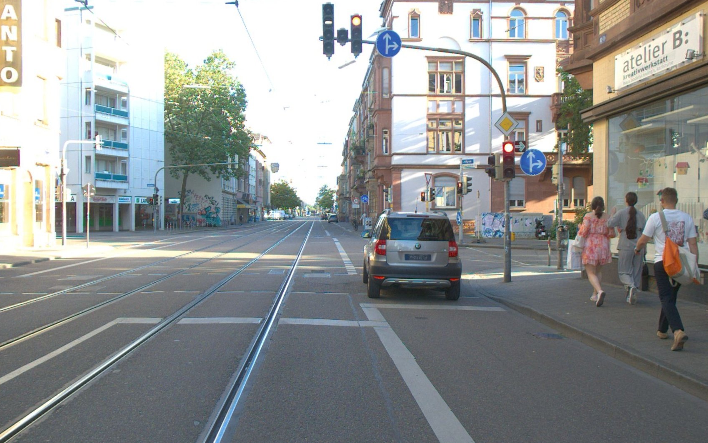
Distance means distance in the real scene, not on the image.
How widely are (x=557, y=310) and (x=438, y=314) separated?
1.91 m

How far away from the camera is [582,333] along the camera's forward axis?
30.0ft

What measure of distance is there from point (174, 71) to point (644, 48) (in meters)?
66.2

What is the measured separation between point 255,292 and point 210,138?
62796 mm

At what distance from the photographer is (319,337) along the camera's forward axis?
28.7 feet

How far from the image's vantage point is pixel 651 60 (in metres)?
11.8

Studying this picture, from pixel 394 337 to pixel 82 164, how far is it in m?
54.3

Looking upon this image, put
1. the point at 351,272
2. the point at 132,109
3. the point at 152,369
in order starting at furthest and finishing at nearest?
the point at 132,109 > the point at 351,272 > the point at 152,369

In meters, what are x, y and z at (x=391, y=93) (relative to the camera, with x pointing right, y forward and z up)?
(2.79, 49.87, 9.08)

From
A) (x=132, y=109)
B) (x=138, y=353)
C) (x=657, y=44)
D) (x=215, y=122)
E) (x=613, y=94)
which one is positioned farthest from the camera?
(x=215, y=122)

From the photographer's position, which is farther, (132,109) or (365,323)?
(132,109)

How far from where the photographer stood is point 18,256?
83.4ft

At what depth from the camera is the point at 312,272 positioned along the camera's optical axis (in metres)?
18.1

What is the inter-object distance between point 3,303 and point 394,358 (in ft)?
28.4

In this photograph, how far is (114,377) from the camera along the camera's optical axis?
668 cm

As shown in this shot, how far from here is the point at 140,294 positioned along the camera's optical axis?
46.4ft

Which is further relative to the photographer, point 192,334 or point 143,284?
point 143,284

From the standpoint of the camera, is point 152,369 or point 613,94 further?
point 613,94

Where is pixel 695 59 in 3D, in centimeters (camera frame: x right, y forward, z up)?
(531, 1049, 240)

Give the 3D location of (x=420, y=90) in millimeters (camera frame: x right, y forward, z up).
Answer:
(4786, 48567, 9007)

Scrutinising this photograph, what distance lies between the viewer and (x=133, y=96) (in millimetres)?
63726

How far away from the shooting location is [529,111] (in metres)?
48.7

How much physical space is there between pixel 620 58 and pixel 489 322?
598cm
